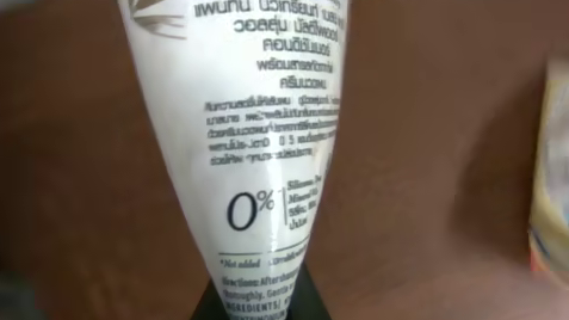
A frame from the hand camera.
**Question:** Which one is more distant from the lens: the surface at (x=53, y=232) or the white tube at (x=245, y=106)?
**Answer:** surface at (x=53, y=232)

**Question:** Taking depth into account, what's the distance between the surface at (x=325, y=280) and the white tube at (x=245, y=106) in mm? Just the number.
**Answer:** 312

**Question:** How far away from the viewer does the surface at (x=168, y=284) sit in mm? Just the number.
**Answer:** 353

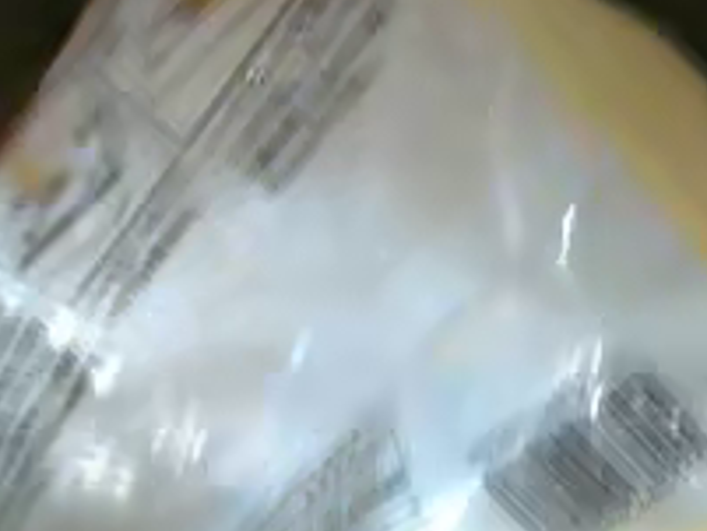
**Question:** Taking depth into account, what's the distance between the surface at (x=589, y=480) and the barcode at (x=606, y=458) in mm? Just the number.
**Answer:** 4

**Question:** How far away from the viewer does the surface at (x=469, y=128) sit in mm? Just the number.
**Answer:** 145

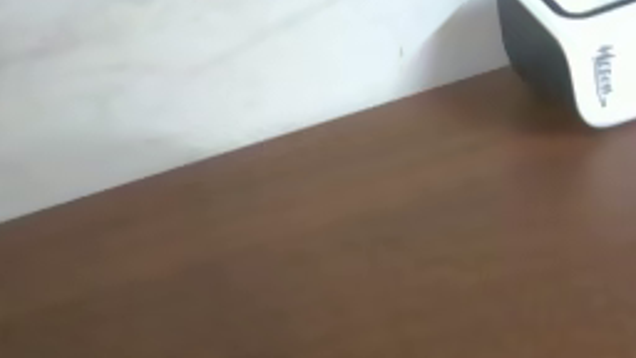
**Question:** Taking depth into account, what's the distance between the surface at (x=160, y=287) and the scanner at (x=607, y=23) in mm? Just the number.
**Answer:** 303

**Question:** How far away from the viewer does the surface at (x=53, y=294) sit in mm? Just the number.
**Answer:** 504

